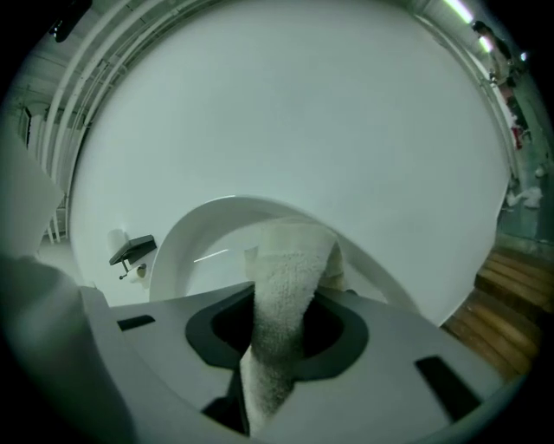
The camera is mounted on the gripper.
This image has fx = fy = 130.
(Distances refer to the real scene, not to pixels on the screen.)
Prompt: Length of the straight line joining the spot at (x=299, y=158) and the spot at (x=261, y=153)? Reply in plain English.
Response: Looks like 7.5 centimetres.

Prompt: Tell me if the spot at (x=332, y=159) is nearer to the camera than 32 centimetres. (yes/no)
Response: yes

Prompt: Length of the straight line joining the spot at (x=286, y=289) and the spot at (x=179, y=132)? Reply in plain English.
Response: The distance is about 45.4 centimetres.

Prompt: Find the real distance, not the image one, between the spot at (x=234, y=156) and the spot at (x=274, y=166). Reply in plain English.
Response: It comes to 9.3 centimetres.

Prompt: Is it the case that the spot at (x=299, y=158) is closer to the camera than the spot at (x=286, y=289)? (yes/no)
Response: no

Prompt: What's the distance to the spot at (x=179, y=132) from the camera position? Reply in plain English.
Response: 27.5 centimetres from the camera.

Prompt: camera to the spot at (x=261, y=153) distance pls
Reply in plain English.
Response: That's 24.3 centimetres.

